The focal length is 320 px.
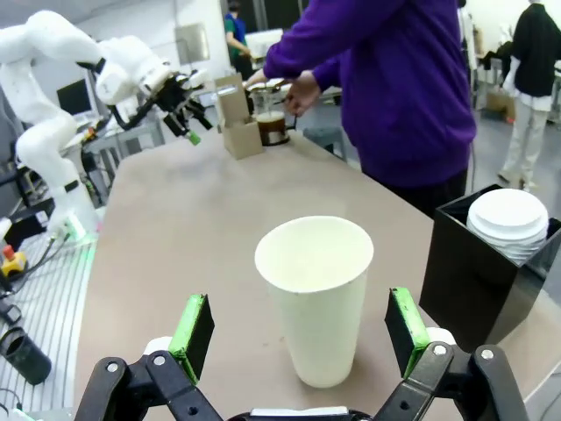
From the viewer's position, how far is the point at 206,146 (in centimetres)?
102.3

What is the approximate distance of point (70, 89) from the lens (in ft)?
8.532

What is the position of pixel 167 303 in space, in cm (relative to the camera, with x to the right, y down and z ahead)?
(-16.4, 12.6, 43.7)

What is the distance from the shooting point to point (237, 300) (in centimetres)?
42.6

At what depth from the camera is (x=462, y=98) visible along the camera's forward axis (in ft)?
1.911

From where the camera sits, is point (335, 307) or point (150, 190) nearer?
point (335, 307)

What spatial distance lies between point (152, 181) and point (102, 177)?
6.072 ft

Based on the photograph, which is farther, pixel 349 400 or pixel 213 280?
pixel 213 280

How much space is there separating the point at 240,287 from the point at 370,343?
199mm

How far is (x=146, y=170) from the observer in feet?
3.054

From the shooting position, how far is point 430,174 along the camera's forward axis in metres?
0.658

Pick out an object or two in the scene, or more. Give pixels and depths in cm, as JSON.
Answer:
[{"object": "white paper cup", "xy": [318, 298], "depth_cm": 20.5}, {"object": "dark drink", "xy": [271, 127], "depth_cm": 91.2}]

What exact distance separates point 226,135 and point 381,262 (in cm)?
59.5

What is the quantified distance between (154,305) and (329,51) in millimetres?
557

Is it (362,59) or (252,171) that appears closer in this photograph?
(362,59)

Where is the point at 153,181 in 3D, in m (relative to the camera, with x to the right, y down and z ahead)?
(-0.352, -0.097, 0.842)

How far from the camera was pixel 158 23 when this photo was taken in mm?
5231

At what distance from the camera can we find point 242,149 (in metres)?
0.872
